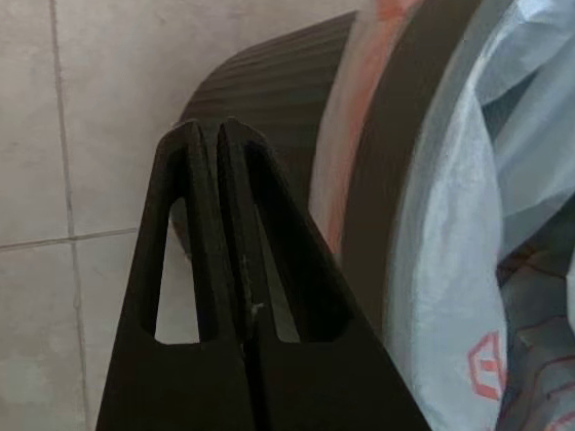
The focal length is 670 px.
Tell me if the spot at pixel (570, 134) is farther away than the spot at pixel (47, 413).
no

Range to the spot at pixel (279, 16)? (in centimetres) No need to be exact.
48

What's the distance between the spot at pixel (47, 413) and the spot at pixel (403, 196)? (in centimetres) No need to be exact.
35

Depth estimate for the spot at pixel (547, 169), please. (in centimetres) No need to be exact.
33

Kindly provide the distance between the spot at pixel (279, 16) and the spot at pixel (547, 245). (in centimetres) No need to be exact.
24

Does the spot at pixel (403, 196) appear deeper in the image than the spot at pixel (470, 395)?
no

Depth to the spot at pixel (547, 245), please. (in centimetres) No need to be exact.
37

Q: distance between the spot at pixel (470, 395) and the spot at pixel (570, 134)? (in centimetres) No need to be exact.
16

